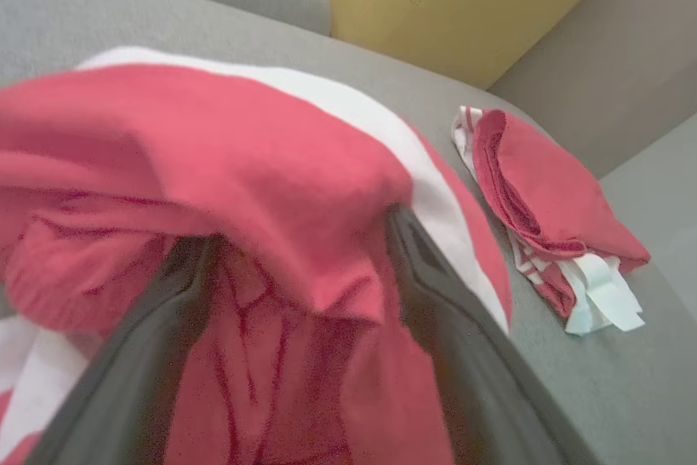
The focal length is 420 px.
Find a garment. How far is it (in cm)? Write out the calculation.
Location: (575, 247)
Opposite edges: (473, 108), (632, 329)
Size in pixels = √((632 − 473)² + (329 − 108)²) = 272 px
Actual size ≈ 19.0 cm
Distance = focal length × actual size / size in pixels = 420 × 19.0 / 272 = 29.3 cm
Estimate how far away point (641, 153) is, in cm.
78.9
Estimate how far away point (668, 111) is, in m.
0.662
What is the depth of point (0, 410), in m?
0.104
